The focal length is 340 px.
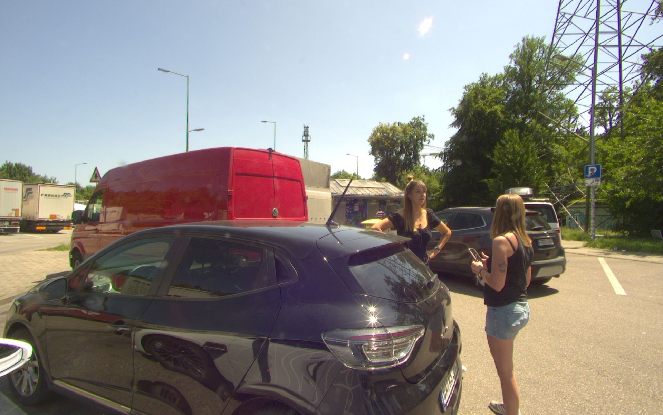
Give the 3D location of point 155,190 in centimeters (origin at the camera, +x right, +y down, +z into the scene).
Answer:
(-315, -41, 607)

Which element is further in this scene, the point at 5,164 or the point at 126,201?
the point at 5,164

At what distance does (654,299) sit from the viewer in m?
6.14

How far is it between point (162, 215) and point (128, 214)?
1.27m

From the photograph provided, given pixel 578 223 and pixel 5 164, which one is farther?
pixel 5 164

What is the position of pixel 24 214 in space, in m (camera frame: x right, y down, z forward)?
(-23.05, 0.08, 25.40)

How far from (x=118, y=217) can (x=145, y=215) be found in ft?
3.81

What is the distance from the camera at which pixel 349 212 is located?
2946cm

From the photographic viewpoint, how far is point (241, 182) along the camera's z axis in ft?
16.7

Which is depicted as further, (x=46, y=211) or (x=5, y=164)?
(x=5, y=164)

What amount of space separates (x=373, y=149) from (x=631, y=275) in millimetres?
57796

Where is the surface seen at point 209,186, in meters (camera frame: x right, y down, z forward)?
(-1.87, -0.39, 5.15)

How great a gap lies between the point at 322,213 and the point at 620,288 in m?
6.76

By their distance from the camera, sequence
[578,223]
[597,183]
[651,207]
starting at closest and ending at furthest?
1. [597,183]
2. [651,207]
3. [578,223]

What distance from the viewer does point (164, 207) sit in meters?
5.81

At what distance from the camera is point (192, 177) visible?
546cm

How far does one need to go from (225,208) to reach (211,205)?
1.12ft

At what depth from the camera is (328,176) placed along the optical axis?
9.54 meters

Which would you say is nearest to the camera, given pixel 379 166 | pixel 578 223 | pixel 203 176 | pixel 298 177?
pixel 203 176

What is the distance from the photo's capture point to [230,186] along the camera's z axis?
4929mm

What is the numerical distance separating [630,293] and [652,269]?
434 cm

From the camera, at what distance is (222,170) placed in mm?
5021

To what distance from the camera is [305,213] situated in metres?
6.23
